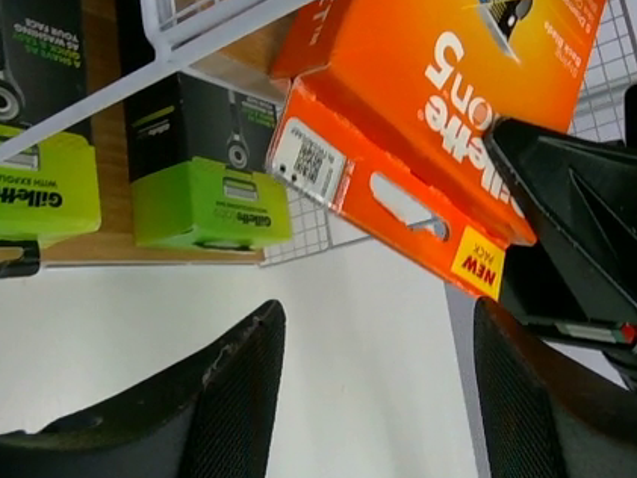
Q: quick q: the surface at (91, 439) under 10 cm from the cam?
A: yes
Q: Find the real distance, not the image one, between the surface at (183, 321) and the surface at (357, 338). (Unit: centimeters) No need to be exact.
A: Roughly 23 cm in a straight line.
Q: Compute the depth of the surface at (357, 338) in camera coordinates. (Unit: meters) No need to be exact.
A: Looks like 0.61 m.
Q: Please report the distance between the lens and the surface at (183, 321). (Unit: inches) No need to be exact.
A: 17 in or so.
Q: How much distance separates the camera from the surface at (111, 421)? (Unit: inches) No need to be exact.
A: The surface at (111, 421) sits about 3 in away.
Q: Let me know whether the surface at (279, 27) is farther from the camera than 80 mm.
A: yes
